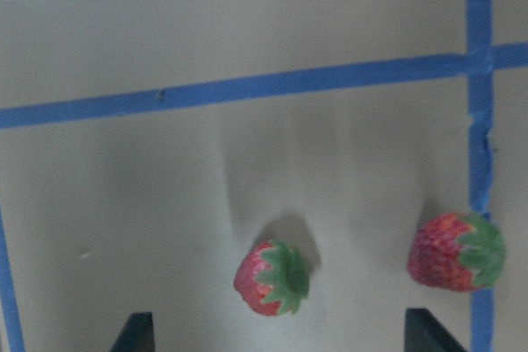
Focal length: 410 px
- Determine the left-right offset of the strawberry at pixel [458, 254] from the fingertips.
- right 0.066 m
